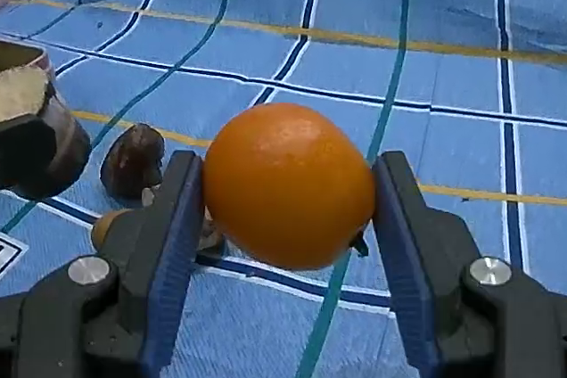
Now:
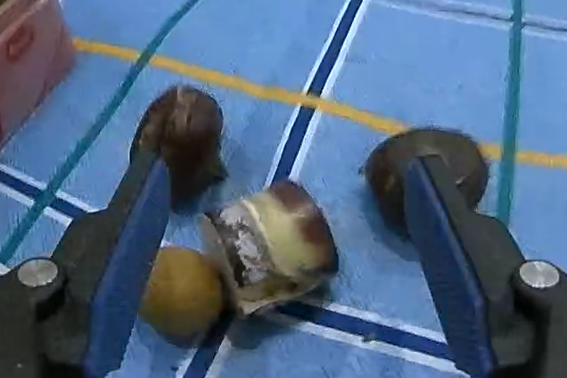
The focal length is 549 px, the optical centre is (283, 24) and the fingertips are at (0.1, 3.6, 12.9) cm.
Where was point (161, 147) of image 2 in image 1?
[122, 157]
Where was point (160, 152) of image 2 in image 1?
[121, 160]
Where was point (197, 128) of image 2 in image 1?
[145, 143]
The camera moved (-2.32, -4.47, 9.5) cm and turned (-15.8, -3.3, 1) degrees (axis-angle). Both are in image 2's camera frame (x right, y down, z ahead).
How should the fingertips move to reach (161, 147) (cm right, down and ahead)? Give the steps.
In image 1: (122, 157)
Lens distortion: small
With the camera's turn undone = (122, 157) rotated by (15.8, 3.3, -1) degrees = (161, 5)
Parallax in y = 5 - 147 = -142 px
Pixels from centre = 5 - 24 = -19 px
Depth = (focal length * move down - pixels from centre * move ahead) / parallax = (549 * (-4.47) - (-19) * 9.5) / (-142) = (-2454.03 - (-180.5)) / (-142) = -2273.53 / (-142) = 16.0 cm
Right of the camera ≈ -3.7 cm
Down from the camera ≈ 3.7 cm
Offset = (right, down, depth) - fingertips = (-3.7, 3.7, 16.0) - (0.1, 3.6, 12.9) = (-3.8, 0.1, 3.1) cm
Between the fingers? no
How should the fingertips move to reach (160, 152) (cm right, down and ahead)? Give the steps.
In image 1: (121, 160)
Lens distortion: small
With the camera's turn undone = (121, 160) rotated by (15.8, 3.3, -1) degrees = (160, 7)
Parallax in y = 7 - 152 = -145 px
Pixels from centre = 7 - 24 = -17 px
Depth = (focal length * move down - pixels from centre * move ahead) / parallax = (549 * (-4.47) - (-17) * 9.5) / (-145) = (-2454.03 - (-161.5)) / (-145) = -2292.53 / (-145) = 15.8 cm
Right of the camera ≈ -3.7 cm
Down from the camera ≈ 3.8 cm
Offset = (right, down, depth) - fingertips = (-3.7, 3.8, 15.8) - (0.1, 3.6, 12.9) = (-3.8, 0.2, 2.9) cm
Between the fingers? no
